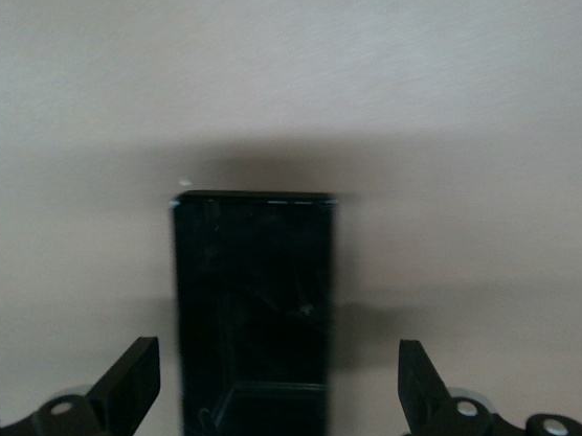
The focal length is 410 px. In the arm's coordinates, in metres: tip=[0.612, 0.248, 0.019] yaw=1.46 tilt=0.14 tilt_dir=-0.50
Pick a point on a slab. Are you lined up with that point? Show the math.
Slab: at (255, 274)
Spot straight below the gripper: (282, 334)
Gap right in the picture ~ -0.010 m
Gap up in the picture ~ 0.027 m
Picture right, in the arm's axes = (cos(yaw), sin(yaw)) = (cos(1.46), sin(1.46)) = (0.111, 0.994)
Picture up, in the arm's axes = (-sin(yaw), cos(yaw)) = (-0.994, 0.111)
Move = gap right * picture right + gap up * picture up = -0.010 * (0.111, 0.994) + 0.027 * (-0.994, 0.111) = (-0.028, -0.007) m
Goal = tip + move = (0.612, 0.248) + (-0.028, -0.007) = (0.584, 0.241) m
Distance to move = sqrt((-0.028)**2 + (-0.007)**2) = 0.029 m
Lined up (within 0.02 m)? 0.029 >= 0.02, so no
